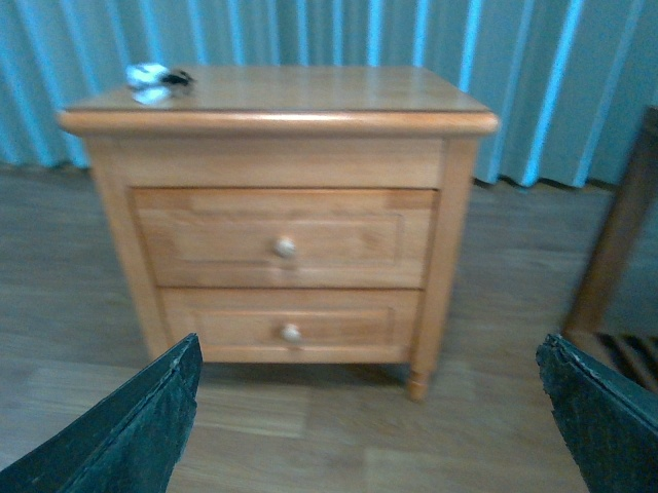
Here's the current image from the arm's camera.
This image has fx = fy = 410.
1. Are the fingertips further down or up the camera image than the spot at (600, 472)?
up
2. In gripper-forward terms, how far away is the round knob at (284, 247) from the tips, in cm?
approx. 37.7 cm
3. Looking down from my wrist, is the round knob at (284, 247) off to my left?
yes
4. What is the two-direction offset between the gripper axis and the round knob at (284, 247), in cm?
6.7 cm left; 18.6 cm down
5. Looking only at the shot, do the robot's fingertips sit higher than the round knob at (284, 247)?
no
